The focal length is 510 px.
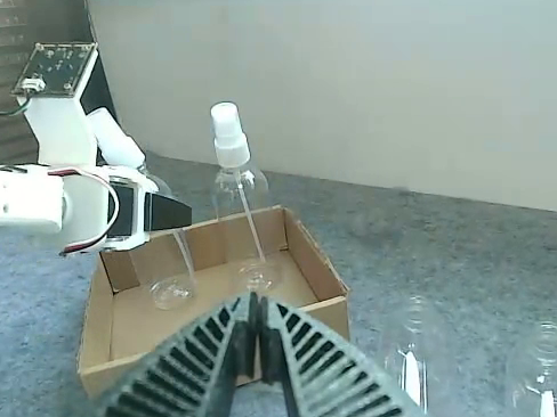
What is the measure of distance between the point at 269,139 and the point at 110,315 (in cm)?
27.7

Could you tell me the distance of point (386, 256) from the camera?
40.7 cm

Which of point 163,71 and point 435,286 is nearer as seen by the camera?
point 435,286

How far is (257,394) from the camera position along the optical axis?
296 mm

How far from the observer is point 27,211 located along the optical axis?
0.837 feet

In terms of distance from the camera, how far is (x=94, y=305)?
0.35 metres

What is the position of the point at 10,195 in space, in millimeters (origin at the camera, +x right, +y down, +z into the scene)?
(-128, -6, 252)

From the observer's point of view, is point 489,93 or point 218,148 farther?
point 489,93

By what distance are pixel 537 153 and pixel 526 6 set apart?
0.380ft

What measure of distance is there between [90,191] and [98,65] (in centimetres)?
48.0

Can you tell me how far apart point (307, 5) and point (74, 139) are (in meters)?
0.28

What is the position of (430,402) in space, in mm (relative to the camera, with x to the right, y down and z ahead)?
(81, 103, 272)

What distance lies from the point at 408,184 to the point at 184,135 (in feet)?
1.00

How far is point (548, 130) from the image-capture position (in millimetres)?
402

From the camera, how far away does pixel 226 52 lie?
0.56 m

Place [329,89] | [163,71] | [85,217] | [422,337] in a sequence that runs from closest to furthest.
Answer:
[85,217]
[422,337]
[329,89]
[163,71]

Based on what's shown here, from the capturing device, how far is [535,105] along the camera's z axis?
0.40 meters

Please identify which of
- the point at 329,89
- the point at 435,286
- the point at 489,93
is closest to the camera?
the point at 435,286

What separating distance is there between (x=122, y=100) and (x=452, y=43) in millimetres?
459

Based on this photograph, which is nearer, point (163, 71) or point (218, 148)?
point (218, 148)

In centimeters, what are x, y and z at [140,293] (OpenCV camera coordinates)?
(-10.9, 6.7, 41.2)

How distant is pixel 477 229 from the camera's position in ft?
1.39

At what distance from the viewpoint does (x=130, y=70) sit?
66.9cm
